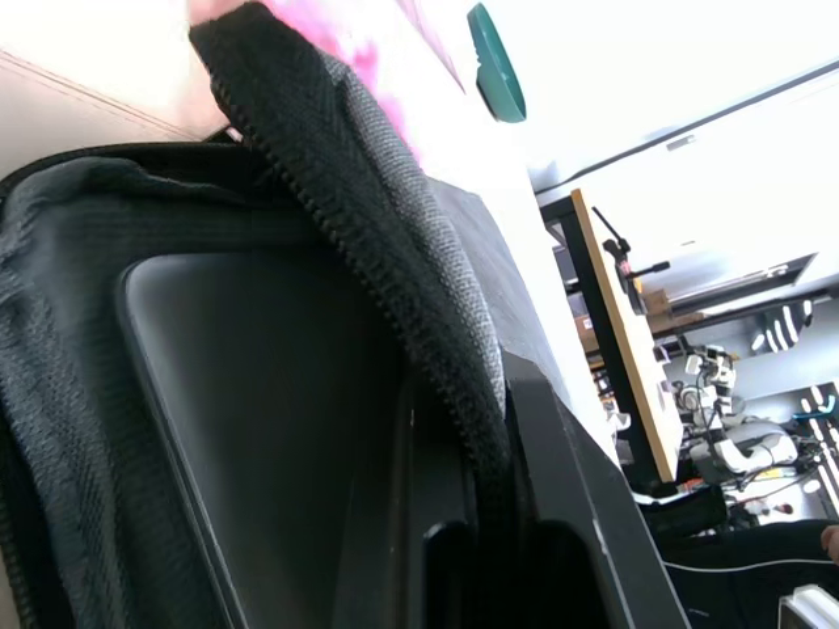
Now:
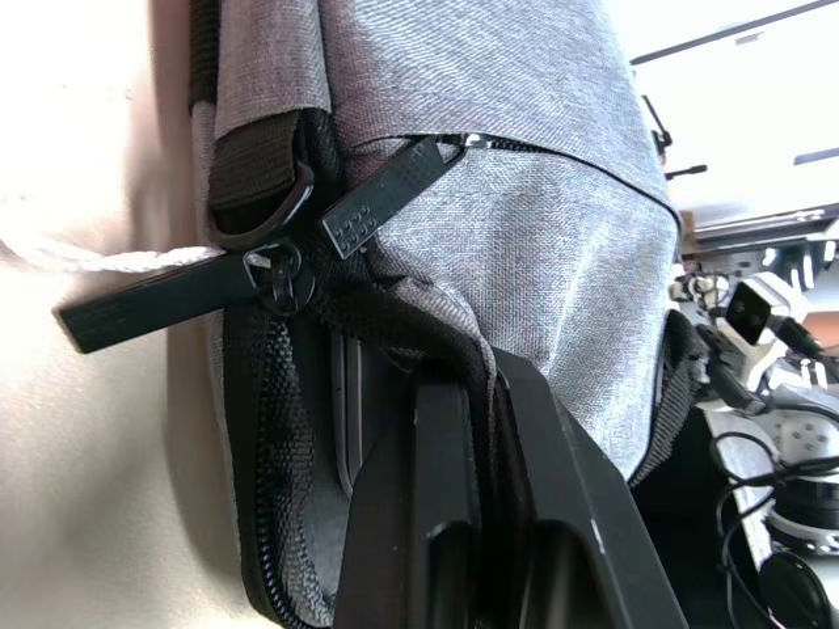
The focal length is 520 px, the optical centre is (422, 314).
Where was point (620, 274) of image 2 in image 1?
out of view
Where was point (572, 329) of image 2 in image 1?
out of view
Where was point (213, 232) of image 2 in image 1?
out of view
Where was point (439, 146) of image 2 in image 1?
out of view
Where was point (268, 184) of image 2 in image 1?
moved
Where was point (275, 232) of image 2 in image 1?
moved
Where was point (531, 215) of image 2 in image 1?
out of view
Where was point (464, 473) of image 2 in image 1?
on the gripper
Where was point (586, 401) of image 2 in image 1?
out of view
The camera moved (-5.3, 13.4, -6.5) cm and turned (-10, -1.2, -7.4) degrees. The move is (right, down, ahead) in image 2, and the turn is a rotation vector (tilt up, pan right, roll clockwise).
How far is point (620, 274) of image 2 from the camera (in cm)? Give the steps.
Same point in image 1: out of view, so can't triangulate
Depth by eye ≈ 14.1 cm
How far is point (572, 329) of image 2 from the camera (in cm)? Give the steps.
Same point in image 1: out of view, so can't triangulate
Depth by eye ≈ 11.8 cm
